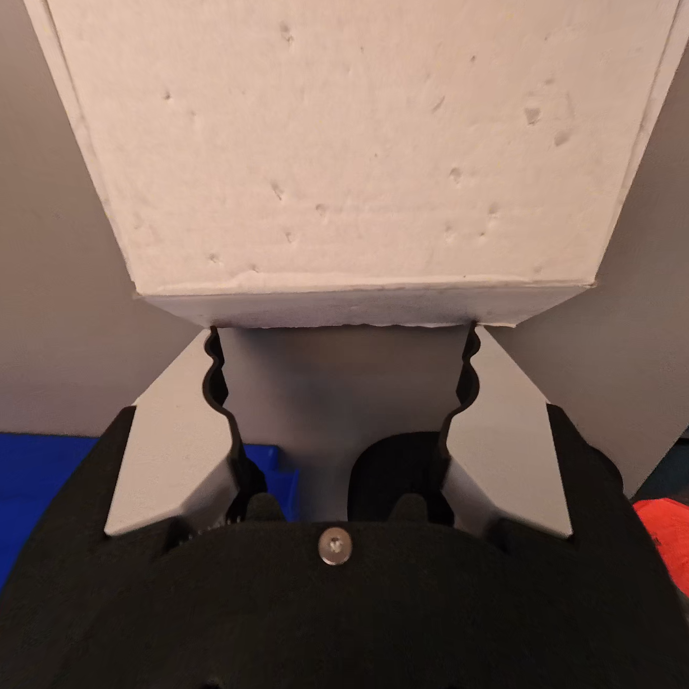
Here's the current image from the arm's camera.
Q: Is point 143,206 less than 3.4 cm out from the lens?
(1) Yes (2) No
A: (2)
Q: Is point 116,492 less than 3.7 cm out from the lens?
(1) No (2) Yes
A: (1)
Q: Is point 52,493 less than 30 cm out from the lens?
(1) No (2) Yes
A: (2)
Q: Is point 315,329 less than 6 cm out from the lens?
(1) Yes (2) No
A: (2)
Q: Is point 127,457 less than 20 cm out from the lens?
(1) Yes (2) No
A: (1)
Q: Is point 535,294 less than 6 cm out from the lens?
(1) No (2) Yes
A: (1)
